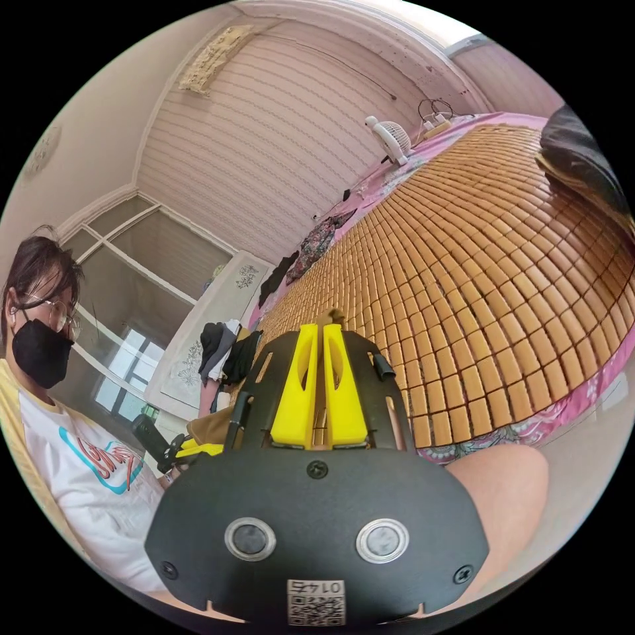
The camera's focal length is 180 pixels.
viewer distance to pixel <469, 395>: 6.8 inches
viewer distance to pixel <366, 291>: 18.7 inches
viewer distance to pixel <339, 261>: 29.4 inches
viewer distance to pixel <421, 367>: 10.1 inches
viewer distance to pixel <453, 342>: 8.9 inches
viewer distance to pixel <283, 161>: 57.1 inches
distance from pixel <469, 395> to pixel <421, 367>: 3.5 inches
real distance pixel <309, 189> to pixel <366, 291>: 70.2 inches
